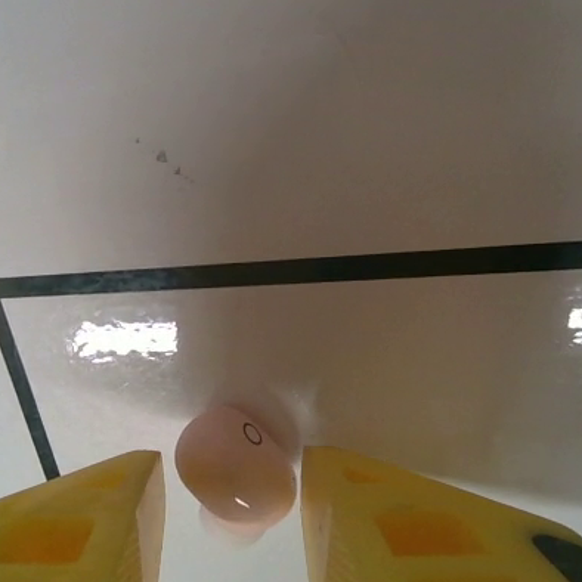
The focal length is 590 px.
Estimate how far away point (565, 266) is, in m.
0.077
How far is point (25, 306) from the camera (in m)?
0.105
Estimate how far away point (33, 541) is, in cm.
7.1
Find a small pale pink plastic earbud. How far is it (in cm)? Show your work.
Location: (231, 464)
Edge pixels: (205, 412), (265, 529)
Span in the image = sqrt((265 - 205)**2 + (529 - 412)**2) = 131 px
Real span ~ 2.1 cm
Depth = focal length * real span / span in the image = 590 * 2.1 / 131 = 9.5 cm
